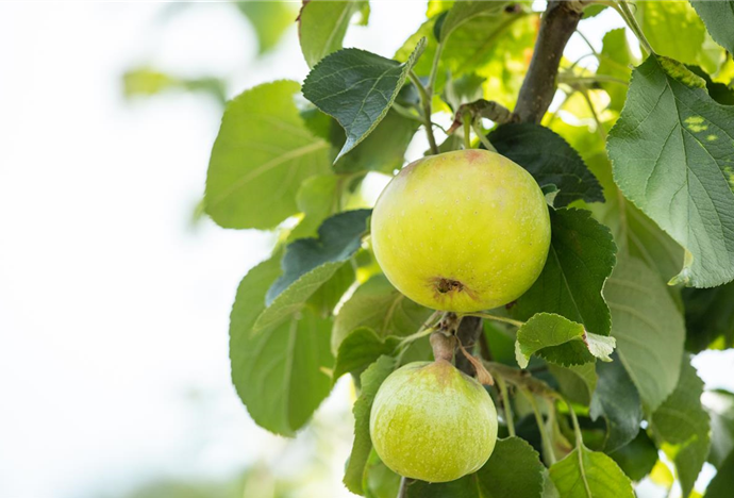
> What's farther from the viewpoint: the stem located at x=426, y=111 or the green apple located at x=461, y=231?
My answer is the stem.
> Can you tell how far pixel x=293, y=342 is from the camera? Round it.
0.60 m or so.
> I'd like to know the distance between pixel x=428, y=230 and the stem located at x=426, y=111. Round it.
Estimated: 0.10 m.
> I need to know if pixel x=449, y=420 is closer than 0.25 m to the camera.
No
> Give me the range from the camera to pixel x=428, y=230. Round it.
0.41 m.
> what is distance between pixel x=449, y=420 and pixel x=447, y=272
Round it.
Just about 0.05 m.
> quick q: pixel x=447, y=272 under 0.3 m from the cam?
No
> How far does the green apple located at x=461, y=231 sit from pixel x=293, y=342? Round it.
That's roughly 0.22 m.
